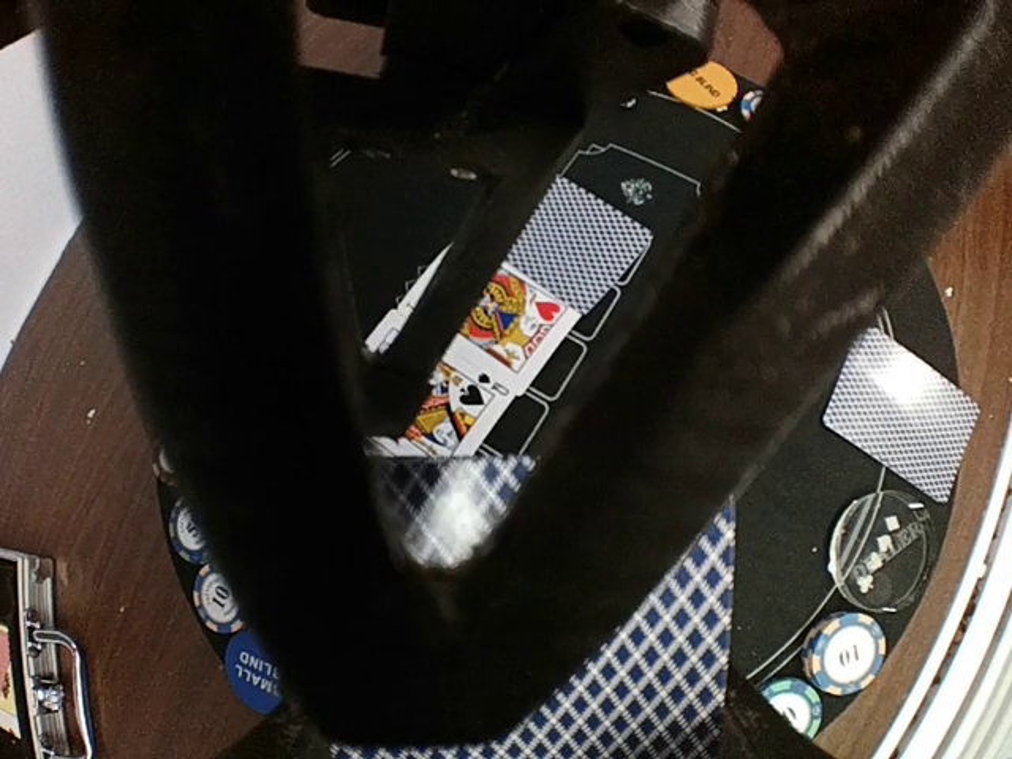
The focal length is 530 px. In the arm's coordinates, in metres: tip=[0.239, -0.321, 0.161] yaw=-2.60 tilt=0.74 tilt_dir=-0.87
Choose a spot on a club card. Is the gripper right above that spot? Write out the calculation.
Club card: pixel (894, 407)
Going straight down, the gripper lands at: (569, 604)
Error right in the picture: about 0.173 m
Error up in the picture: about 0.086 m
Picture right, in the arm's axes = (cos(yaw), sin(yaw)) = (cos(-2.60), sin(-2.60)) = (-0.857, -0.516)
Picture up, in the arm's axes = (-sin(yaw), cos(yaw)) = (0.516, -0.857)
Move = error right * picture right + error up * picture up = 0.173 * (-0.857, -0.516) + 0.086 * (0.516, -0.857) = (-0.104, -0.163) m
Target = tip + move = (0.239, -0.321) + (-0.104, -0.163) = (0.135, -0.484) m
Distance to move = sqrt((-0.104)^2 + (-0.163)^2) = 0.193 m
Lined up (within 0.02 m)? 0.193 >= 0.02, so no
